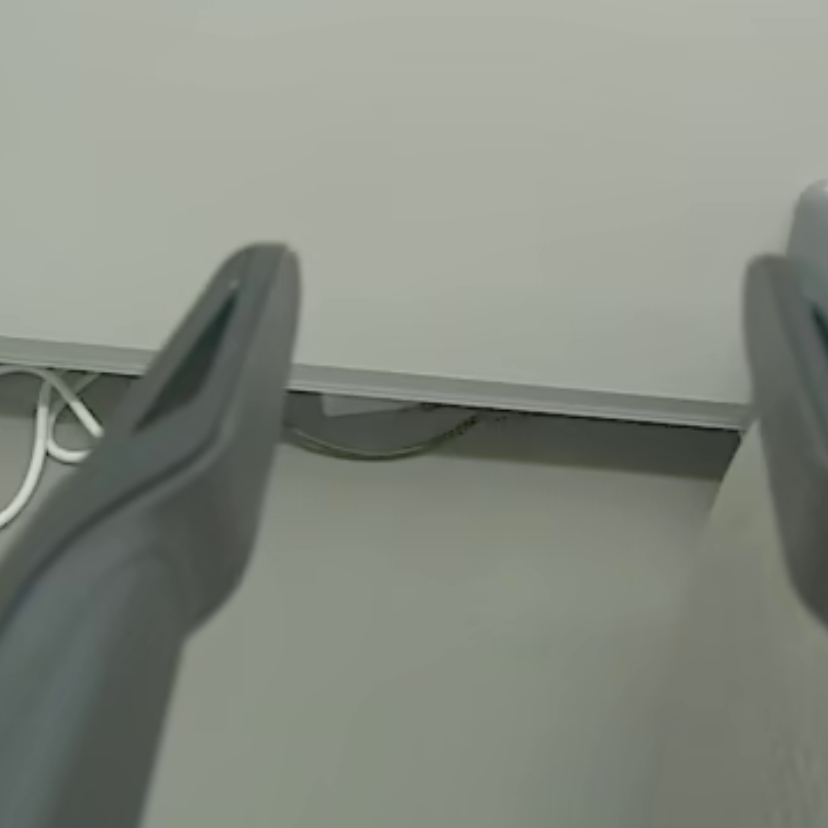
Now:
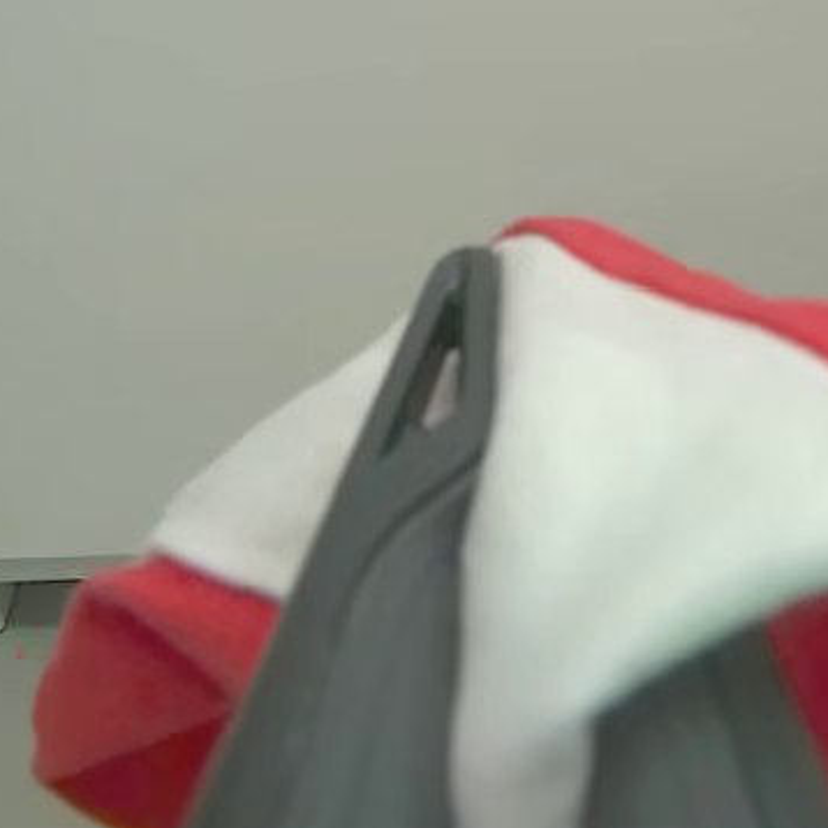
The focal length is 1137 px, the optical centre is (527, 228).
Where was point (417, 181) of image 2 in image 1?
out of view
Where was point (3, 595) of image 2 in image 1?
out of view
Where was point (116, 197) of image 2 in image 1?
out of view
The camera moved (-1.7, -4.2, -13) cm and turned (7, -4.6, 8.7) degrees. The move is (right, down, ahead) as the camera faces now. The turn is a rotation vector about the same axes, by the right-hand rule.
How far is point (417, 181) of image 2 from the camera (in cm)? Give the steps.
In image 1: out of view, so can't triangulate
Depth ≈ 71.7 cm
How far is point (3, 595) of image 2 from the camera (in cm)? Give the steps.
In image 1: out of view, so can't triangulate
Depth ≈ 90.4 cm
